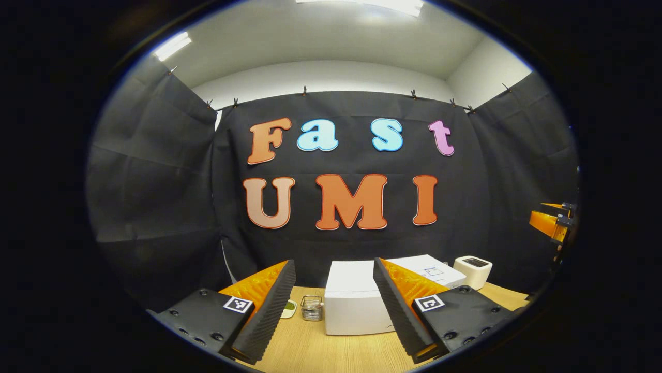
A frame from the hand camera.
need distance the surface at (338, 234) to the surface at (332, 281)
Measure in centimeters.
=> 38.4 cm
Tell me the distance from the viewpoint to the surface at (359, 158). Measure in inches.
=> 33.0 in
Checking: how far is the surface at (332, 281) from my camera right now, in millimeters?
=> 412 mm
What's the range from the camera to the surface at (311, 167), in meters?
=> 0.842 m
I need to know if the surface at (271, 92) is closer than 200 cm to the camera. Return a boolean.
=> true
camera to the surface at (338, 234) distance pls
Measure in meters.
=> 0.792 m
